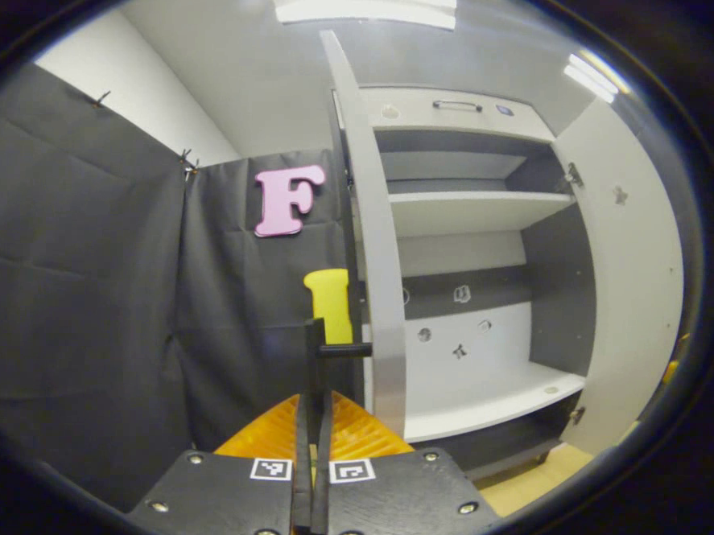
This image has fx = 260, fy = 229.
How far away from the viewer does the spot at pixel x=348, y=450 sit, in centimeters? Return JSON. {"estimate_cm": 7.4}
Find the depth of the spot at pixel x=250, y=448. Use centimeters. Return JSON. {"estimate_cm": 6.7}
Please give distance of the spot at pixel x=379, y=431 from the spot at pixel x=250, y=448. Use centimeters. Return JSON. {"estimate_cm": 5.3}
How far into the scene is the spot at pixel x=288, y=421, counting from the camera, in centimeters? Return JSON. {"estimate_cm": 9.7}
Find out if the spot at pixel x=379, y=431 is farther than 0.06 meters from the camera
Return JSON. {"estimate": true}
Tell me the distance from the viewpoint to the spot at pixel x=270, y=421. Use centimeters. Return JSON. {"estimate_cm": 9.4}
